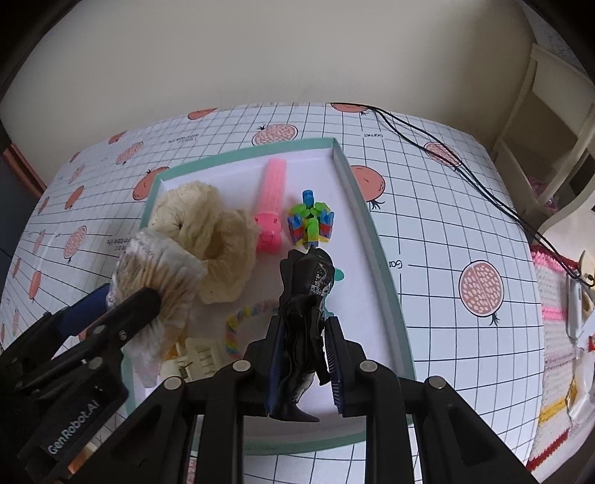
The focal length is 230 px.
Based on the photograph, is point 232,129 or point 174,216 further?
point 232,129

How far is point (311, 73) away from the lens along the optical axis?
1.075ft

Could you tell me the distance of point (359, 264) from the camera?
7.86 inches

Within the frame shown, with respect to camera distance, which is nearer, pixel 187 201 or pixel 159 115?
pixel 187 201

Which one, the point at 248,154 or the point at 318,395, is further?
the point at 248,154

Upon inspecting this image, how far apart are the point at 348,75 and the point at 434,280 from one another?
396mm

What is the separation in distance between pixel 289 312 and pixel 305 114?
0.34 meters

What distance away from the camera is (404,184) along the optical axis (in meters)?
0.24

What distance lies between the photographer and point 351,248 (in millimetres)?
207

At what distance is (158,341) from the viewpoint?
4.45 inches

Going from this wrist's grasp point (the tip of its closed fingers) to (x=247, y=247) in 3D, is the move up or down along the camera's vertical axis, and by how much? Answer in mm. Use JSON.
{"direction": "up", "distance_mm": 48}

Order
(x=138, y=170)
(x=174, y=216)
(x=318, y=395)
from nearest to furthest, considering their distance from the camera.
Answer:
(x=318, y=395) → (x=174, y=216) → (x=138, y=170)

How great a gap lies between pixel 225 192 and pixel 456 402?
26.9cm

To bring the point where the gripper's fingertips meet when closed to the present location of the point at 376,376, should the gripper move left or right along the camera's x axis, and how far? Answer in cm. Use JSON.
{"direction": "right", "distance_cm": 2.5}

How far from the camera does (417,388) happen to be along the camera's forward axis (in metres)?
0.07

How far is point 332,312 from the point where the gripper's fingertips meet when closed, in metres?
0.06

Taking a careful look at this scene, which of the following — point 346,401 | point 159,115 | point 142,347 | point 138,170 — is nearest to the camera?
point 346,401

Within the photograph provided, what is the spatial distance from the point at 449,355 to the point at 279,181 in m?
0.23

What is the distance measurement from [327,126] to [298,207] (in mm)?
208

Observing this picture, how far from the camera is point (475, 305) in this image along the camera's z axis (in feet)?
0.58

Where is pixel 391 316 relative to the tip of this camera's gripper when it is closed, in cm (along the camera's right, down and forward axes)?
(6.8, 0.5, 3.5)

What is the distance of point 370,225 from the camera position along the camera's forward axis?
18.6 cm

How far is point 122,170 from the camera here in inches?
12.07

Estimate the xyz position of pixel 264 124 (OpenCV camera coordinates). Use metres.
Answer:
(-0.059, -0.220, 0.315)

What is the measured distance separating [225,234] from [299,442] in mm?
169

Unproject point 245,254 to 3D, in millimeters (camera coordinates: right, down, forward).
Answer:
(-43, -6, 172)

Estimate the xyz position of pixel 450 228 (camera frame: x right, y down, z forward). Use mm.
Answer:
(168, -39, 215)
